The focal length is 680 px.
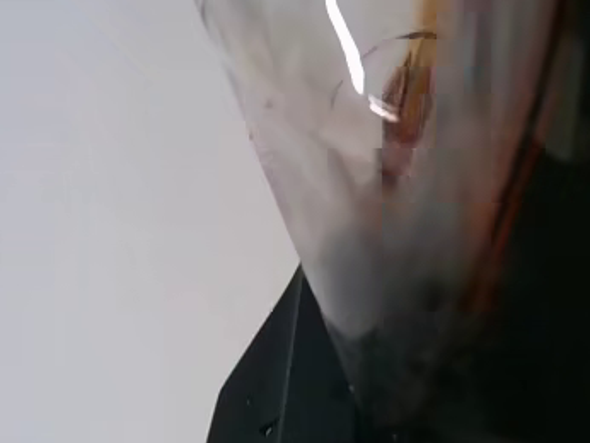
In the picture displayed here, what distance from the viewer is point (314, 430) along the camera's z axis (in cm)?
6.4

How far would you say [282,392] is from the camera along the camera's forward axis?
2.67 inches

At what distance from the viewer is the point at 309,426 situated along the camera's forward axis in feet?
0.211

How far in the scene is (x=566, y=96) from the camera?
0.185 feet

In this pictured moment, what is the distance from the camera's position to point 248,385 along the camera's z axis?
0.070 meters

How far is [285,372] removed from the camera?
70mm

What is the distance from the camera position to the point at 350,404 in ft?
0.216

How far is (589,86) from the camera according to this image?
5.7cm
